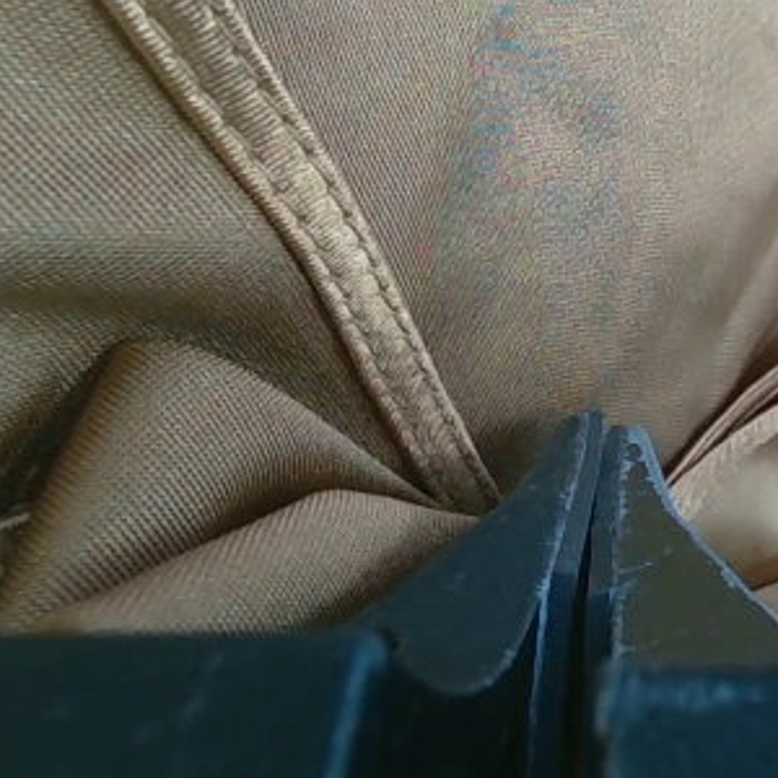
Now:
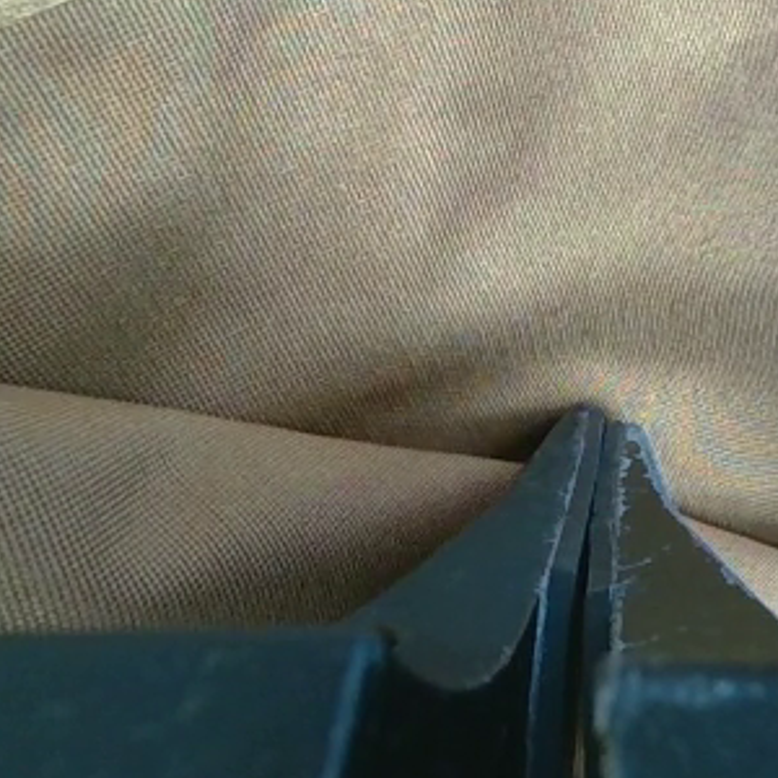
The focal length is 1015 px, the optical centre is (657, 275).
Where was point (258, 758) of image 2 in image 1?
on the gripper
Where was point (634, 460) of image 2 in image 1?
on the gripper
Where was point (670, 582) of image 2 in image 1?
on the gripper
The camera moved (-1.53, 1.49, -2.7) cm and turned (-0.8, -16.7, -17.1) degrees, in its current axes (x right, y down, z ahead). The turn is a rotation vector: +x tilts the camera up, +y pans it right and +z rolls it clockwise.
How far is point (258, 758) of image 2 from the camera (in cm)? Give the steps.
Same point in image 1: it moves with the camera, so can't triangulate
Estimated depth: about 3.1 cm
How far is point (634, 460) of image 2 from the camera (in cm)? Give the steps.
Same point in image 1: it moves with the camera, so can't triangulate
Estimated depth: about 12.3 cm
